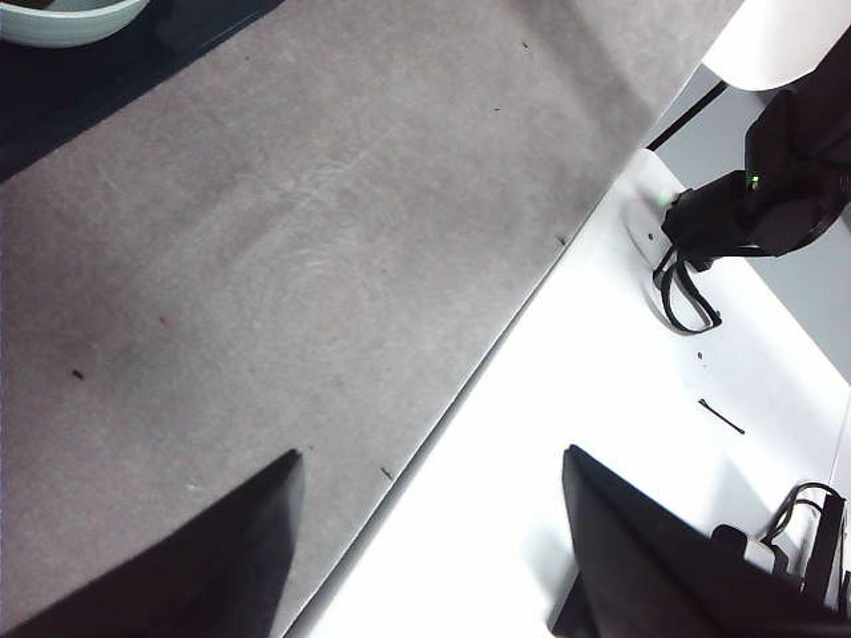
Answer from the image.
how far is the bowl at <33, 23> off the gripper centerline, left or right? Left 172 millimetres.
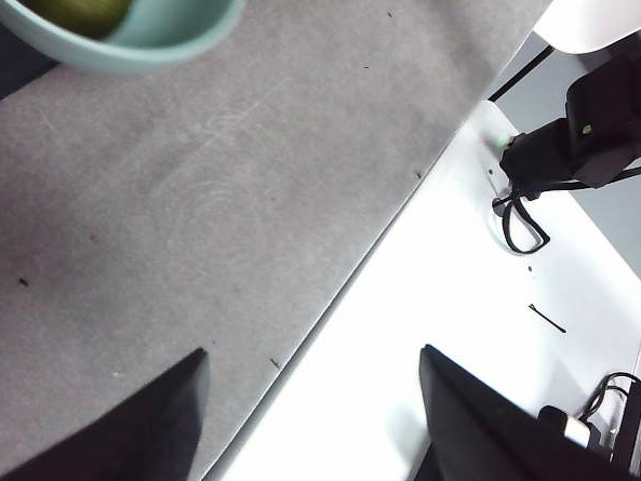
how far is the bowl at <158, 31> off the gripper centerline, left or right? Left 92 millimetres.
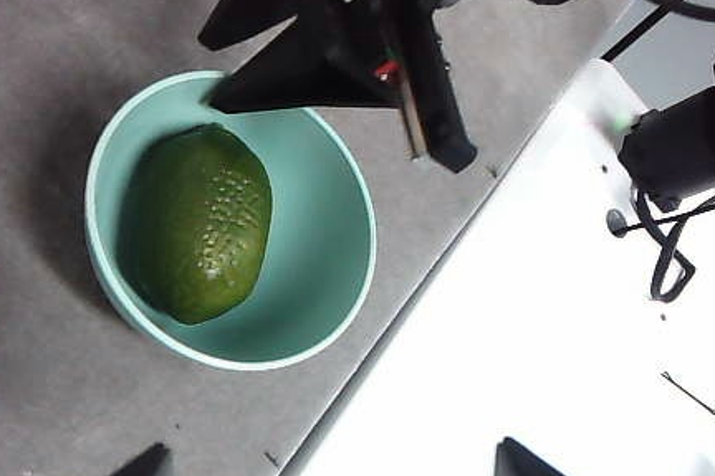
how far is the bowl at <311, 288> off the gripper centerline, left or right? Left 12 millimetres.
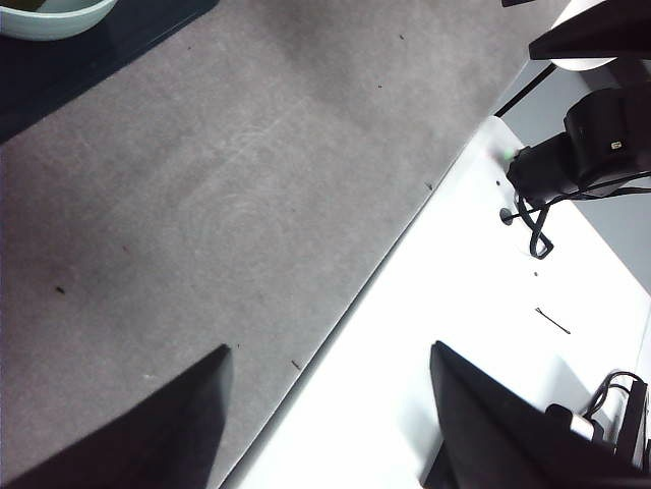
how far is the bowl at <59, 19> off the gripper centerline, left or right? Left 157 millimetres.
